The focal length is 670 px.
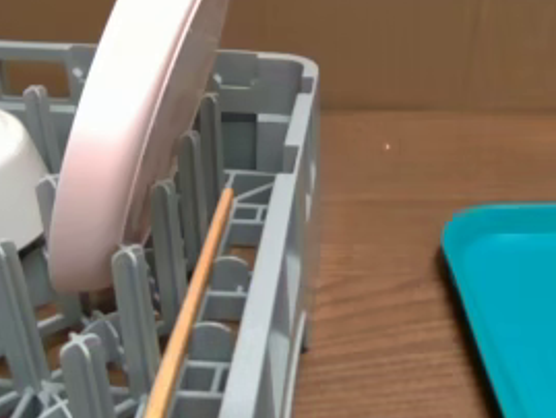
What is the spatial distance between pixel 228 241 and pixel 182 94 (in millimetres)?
144

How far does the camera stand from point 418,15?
0.571 m

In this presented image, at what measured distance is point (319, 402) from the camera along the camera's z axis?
32.2cm

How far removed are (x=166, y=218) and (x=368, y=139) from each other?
0.289 m

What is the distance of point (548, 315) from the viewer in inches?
14.53

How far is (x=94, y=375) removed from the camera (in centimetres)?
22.3

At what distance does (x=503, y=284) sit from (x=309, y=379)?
5.46 inches

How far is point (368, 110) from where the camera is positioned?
61.7 cm

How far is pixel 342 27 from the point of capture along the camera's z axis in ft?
1.899

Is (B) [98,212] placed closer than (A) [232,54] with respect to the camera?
Yes

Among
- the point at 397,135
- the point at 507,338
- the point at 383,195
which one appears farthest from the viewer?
the point at 397,135

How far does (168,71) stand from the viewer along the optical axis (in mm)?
238

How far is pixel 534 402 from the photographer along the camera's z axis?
0.316 metres

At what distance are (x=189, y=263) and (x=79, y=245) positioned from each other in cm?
12.5

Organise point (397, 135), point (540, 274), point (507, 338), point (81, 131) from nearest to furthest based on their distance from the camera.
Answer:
point (81, 131) → point (507, 338) → point (540, 274) → point (397, 135)

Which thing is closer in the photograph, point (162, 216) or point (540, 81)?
point (162, 216)

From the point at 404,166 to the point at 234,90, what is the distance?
0.511 feet

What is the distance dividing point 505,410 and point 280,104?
242mm

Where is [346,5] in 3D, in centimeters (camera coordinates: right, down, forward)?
(5.9, -17.4, 56.8)

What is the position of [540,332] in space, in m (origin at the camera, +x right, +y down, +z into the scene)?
(0.143, 0.067, 0.358)

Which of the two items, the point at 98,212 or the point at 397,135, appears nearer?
the point at 98,212

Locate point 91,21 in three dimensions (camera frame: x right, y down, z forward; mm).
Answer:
(-158, -160, 583)

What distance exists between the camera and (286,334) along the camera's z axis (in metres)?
0.250
